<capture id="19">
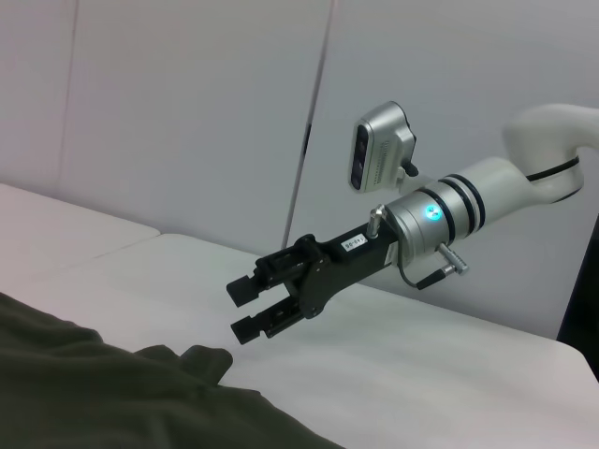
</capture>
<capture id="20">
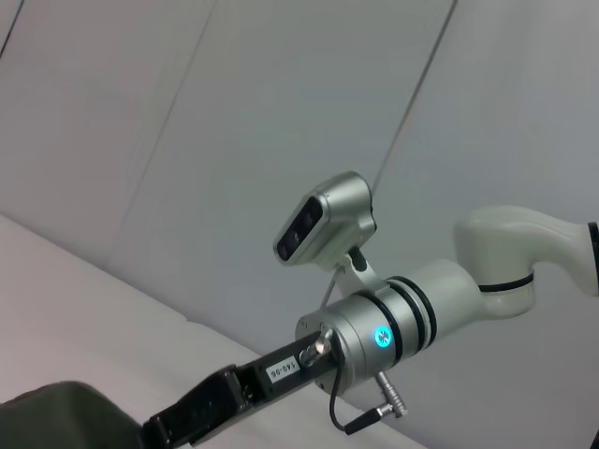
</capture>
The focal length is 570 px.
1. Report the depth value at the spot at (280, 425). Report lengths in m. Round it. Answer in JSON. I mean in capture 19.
{"result_m": 0.40}
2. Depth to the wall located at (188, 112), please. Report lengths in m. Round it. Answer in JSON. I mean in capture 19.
{"result_m": 0.85}
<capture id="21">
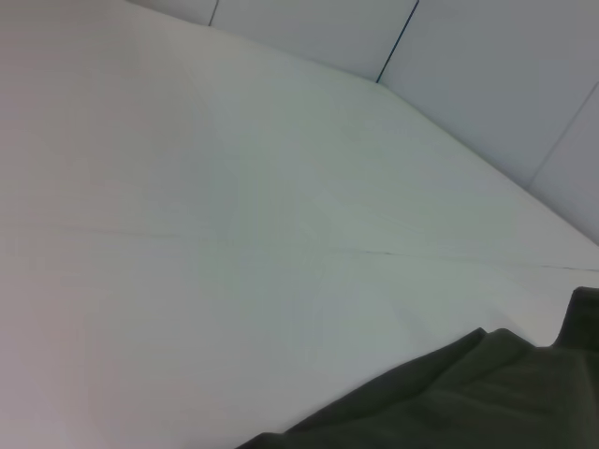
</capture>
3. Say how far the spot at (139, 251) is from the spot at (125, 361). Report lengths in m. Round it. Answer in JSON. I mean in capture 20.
{"result_m": 0.38}
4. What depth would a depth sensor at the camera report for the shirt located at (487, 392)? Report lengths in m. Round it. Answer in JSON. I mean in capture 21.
{"result_m": 0.34}
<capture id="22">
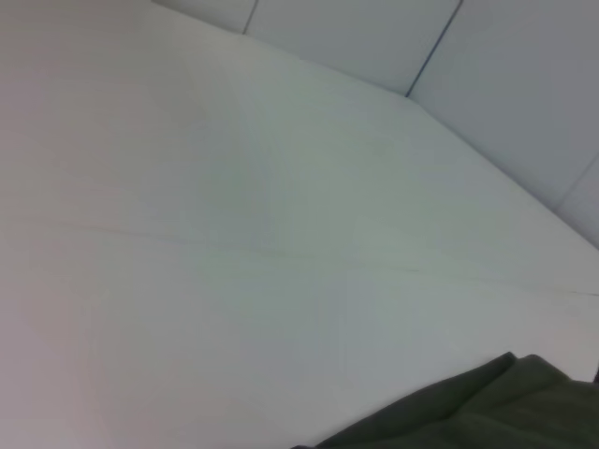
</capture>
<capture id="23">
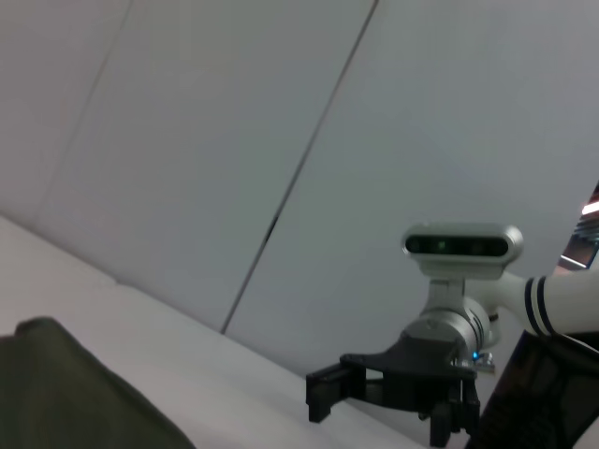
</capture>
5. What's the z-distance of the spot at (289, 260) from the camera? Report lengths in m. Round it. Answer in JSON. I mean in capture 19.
{"result_m": 0.47}
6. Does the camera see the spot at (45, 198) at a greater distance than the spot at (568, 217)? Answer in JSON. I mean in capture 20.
{"result": true}
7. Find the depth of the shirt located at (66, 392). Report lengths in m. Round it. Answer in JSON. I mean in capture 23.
{"result_m": 0.44}
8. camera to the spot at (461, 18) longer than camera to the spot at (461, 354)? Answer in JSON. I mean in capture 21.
{"result": true}
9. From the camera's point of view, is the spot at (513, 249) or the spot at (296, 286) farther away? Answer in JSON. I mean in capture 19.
{"result": "spot at (513, 249)"}
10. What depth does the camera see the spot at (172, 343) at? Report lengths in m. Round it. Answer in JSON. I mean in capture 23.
{"result_m": 0.75}
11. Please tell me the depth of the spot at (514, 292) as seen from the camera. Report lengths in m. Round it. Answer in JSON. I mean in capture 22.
{"result_m": 0.53}
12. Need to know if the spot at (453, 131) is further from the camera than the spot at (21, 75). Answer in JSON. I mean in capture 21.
{"result": true}
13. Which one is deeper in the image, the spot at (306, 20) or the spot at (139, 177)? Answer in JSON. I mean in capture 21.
{"result": "spot at (306, 20)"}
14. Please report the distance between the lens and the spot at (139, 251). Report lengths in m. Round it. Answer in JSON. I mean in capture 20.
{"result_m": 0.98}
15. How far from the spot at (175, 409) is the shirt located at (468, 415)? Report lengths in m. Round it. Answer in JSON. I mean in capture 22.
{"result_m": 0.17}
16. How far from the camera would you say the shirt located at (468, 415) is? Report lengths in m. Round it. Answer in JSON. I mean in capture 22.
{"result_m": 0.31}
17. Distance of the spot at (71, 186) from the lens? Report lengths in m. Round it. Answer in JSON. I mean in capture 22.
{"result_m": 0.34}
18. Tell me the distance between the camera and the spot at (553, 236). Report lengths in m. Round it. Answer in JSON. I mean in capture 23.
{"result_m": 0.79}
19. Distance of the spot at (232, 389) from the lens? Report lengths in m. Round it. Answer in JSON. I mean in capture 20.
{"result_m": 0.39}
